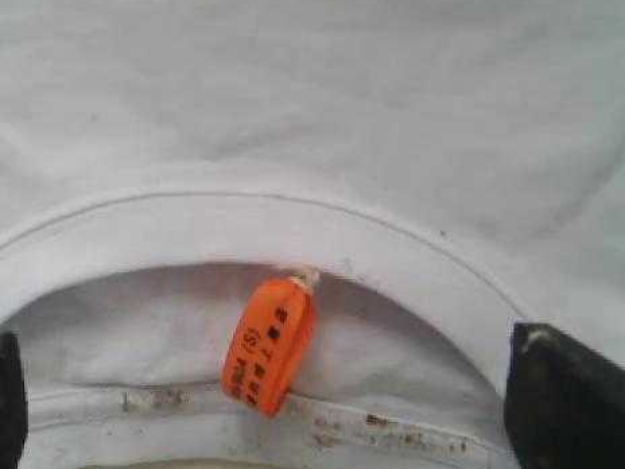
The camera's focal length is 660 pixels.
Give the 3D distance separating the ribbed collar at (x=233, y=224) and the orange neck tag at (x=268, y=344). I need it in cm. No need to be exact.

That's roughly 3 cm.

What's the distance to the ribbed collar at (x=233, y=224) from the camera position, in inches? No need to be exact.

It's about 7 in away.

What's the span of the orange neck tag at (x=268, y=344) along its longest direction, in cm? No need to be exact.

3 cm.

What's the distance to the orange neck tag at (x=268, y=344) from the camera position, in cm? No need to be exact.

It's about 15 cm away.

